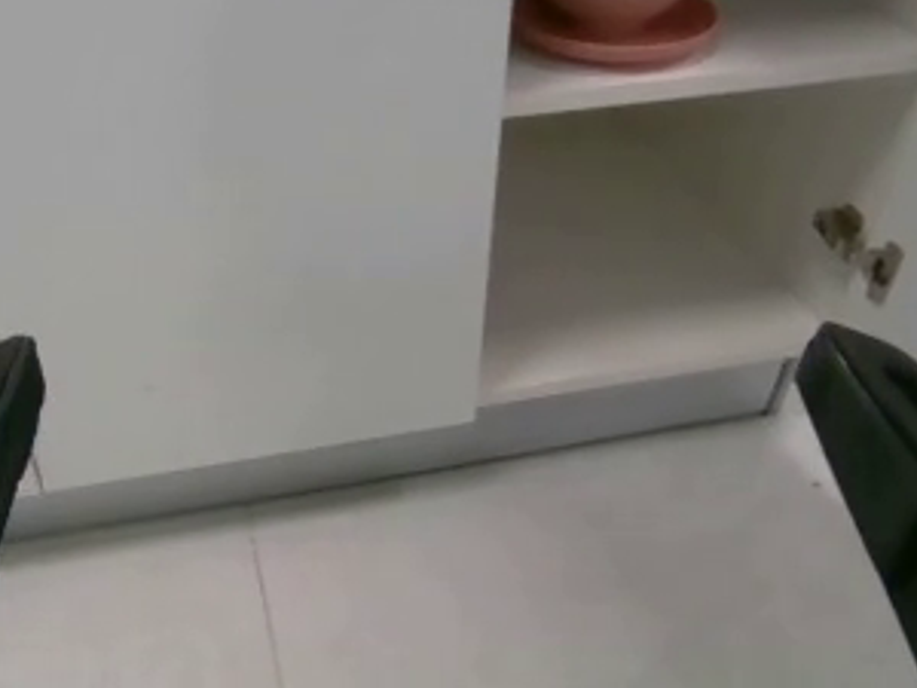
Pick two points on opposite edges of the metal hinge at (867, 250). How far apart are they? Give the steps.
Actual size ≈ 8.7 cm
Edge pixels: (835, 209), (894, 284)
Size in the image = √((894 - 835)² + (284 - 209)²) = 95 px
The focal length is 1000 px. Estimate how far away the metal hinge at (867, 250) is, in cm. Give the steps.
Distance from the camera = focal length × actual size / size in the image = 1000 × 8.7 / 95 = 91.6 cm
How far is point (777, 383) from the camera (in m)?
1.02
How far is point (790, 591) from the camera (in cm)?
88.7
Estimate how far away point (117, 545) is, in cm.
91.9
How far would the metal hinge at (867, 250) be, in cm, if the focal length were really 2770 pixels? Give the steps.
Distance from the camera = focal length × actual size / size in the image = 2770 × 8.7 / 95 = 253.7 cm
